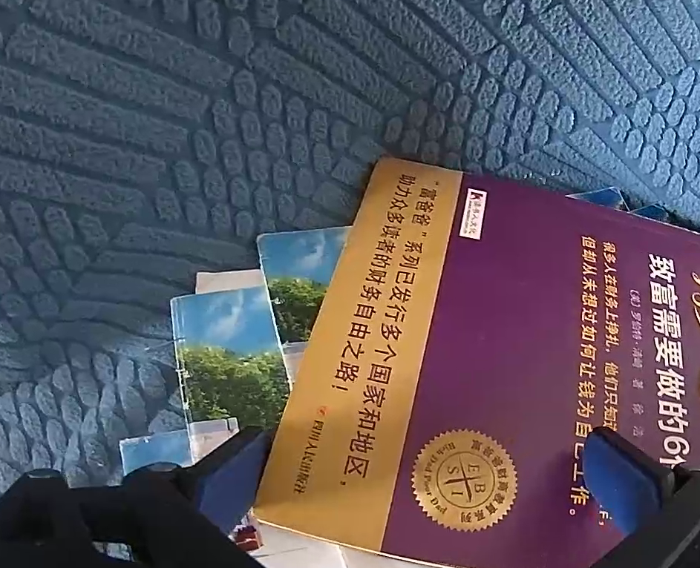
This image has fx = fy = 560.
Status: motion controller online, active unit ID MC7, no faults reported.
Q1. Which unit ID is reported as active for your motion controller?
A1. The active unit ID is MC7.

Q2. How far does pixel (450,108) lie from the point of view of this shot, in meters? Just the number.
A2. 0.203

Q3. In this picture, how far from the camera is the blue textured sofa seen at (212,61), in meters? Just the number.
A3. 0.163

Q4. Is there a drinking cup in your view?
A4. No, there's no cup.

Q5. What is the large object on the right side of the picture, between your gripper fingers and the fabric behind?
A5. It is a purple and gold book with Chinese text on its cover.

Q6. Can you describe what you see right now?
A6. I see a purple and gold Chinese book lying on top of some items printed with blue sky and green trees, on a blue textured fabric surface, with my gripper's fingers at the bottom.

